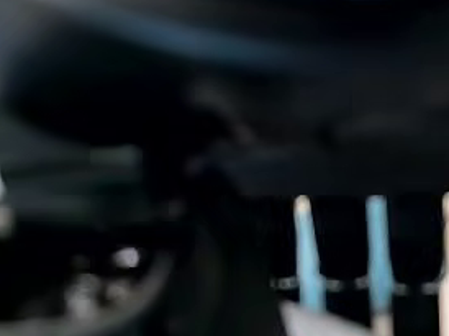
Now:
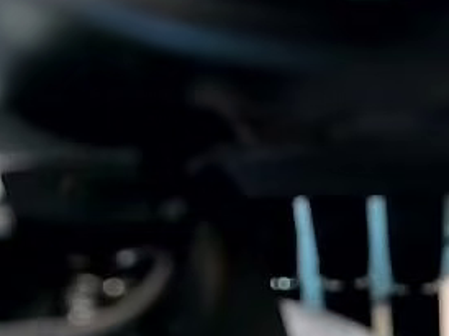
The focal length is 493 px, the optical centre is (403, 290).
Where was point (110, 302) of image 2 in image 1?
on the gripper
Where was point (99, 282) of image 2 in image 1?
on the gripper
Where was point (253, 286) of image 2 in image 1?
on the gripper
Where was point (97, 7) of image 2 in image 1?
on the gripper
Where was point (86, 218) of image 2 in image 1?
on the gripper
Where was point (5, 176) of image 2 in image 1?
on the gripper
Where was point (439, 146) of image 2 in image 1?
on the gripper
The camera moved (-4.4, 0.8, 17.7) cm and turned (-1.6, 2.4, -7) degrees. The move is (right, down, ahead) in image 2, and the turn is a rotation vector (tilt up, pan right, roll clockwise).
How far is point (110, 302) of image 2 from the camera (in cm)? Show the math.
In image 1: it moves with the camera, so can't triangulate
Estimated depth: about 6.4 cm
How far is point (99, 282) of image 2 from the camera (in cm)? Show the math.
In image 1: it moves with the camera, so can't triangulate
Estimated depth: about 6.5 cm
